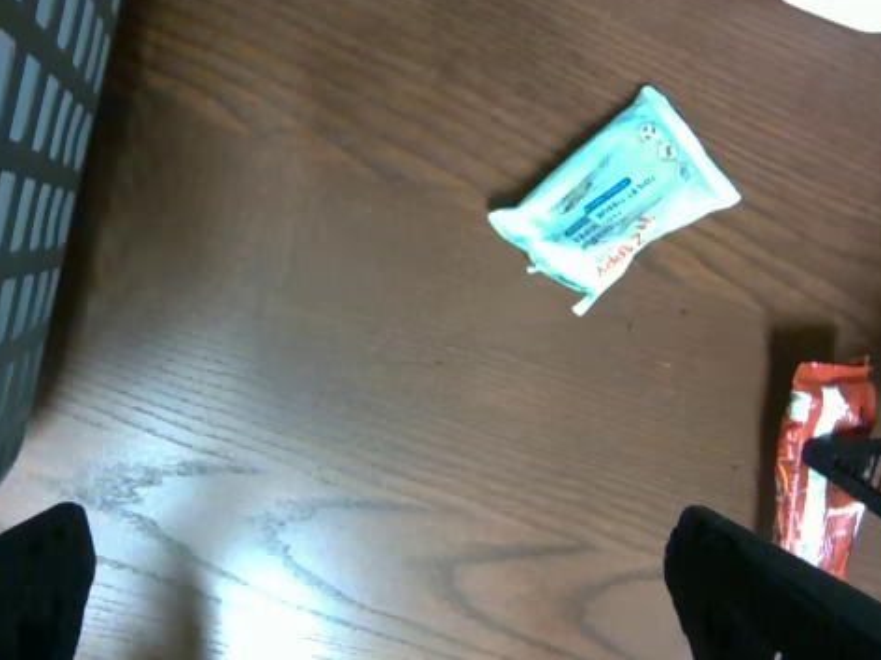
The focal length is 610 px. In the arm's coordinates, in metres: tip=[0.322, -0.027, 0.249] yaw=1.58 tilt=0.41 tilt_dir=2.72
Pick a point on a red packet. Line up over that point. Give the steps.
Red packet: pixel (833, 396)
Going straight down, the gripper lands at: (294, 345)
Gap right in the picture ≈ 0.324 m
Gap up in the picture ≈ -0.031 m
Picture right, in the arm's axes = (cos(yaw), sin(yaw)) = (cos(1.58), sin(1.58)) = (-0.009, 1.000)
Picture up, in the arm's axes = (-sin(yaw), cos(yaw)) = (-1.000, -0.009)
Move = gap right · picture right + gap up · picture up = 0.324 · (-0.009, 1.000) + (-0.031) · (-1.000, -0.009) = (0.028, 0.324) m
Goal = tip + move = (0.322, -0.027) + (0.028, 0.324) = (0.350, 0.297) m
Length of the move = √(0.028² + 0.324²) = 0.325 m
Lined up before moving (within 0.02 m)? 0.325 ≥ 0.02, so no
